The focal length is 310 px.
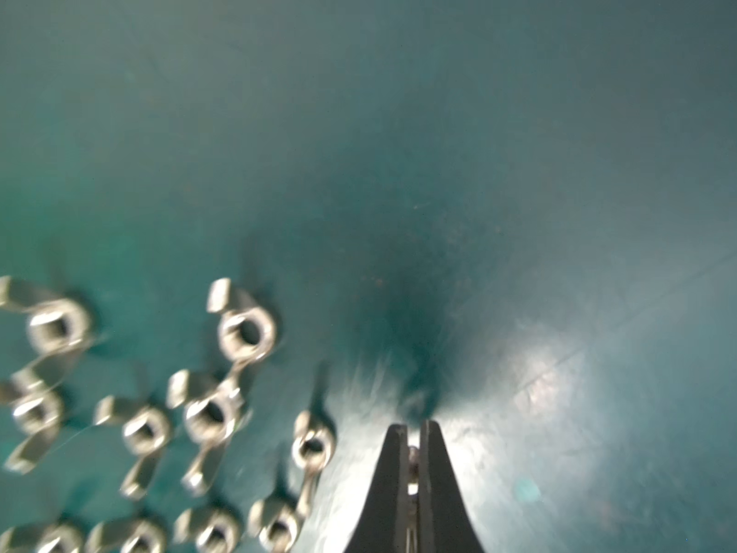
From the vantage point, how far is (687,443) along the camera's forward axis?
0.11 m

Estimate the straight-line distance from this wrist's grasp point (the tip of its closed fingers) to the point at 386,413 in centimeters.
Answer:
3.0

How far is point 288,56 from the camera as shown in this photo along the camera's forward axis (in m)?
0.12

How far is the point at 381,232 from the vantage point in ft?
0.39

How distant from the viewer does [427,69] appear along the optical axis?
11.5cm

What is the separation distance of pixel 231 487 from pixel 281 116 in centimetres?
14.1

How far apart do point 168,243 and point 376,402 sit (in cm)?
10.2

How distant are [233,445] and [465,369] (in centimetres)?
9.9

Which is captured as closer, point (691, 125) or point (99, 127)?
point (691, 125)

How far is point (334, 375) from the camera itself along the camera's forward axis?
0.12m

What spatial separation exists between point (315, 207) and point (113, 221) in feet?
0.27

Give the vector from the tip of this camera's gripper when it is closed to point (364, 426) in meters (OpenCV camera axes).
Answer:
(-0.013, 0.006, 0.031)

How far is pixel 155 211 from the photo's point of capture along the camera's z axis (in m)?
0.13

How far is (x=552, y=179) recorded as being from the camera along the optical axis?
11.3 centimetres

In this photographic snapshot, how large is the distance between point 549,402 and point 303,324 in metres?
0.10

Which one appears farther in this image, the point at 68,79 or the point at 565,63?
the point at 68,79

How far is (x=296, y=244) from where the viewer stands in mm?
124

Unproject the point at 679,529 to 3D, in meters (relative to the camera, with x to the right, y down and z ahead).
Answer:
(0.121, 0.092, 0.112)

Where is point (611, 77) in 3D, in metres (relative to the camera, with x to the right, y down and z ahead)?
(0.090, -0.069, 0.108)

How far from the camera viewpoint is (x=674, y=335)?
0.11 m

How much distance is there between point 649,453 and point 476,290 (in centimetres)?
8.8

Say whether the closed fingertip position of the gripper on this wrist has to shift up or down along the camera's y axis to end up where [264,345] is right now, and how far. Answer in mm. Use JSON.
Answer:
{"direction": "up", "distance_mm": 25}

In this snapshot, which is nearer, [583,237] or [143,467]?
[583,237]

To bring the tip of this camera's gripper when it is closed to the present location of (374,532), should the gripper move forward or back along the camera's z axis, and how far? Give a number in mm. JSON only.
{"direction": "back", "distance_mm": 32}

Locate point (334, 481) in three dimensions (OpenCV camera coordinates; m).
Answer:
(-0.013, 0.078, 0.128)
